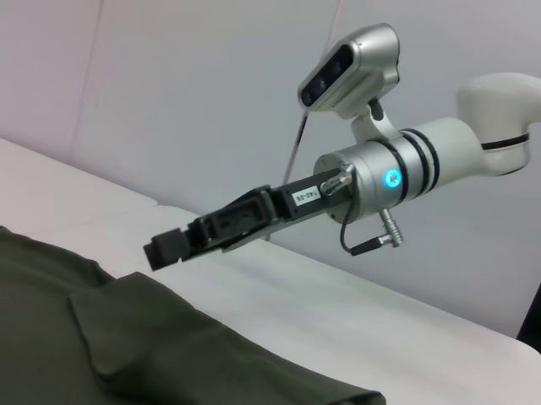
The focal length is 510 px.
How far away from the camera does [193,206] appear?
87.0 cm

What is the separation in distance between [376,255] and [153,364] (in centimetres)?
48.2

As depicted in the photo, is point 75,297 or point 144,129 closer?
point 75,297

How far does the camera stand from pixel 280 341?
19.78 inches

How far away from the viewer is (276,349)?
48.3 cm

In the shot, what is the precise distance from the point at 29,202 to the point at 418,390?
0.513m

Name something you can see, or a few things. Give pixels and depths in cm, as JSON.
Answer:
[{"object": "pale padded wall", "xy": [170, 84], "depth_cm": 85.2}, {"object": "shirt", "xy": [128, 346], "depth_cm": 39.8}]

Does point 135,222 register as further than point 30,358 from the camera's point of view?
Yes

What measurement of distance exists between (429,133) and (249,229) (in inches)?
7.40

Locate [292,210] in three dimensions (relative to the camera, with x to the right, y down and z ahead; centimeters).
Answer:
(2.1, 0.3, 39.0)

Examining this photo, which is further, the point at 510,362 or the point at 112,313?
the point at 510,362

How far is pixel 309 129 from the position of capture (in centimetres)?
79.4

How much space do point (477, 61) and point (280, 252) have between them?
38.8cm

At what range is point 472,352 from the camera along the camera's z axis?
2.048ft

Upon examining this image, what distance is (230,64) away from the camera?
2.680ft

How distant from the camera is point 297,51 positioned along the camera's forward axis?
0.783m

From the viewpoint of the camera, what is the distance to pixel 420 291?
2.558ft

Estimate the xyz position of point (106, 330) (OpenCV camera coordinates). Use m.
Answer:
(-0.126, 0.099, 0.411)
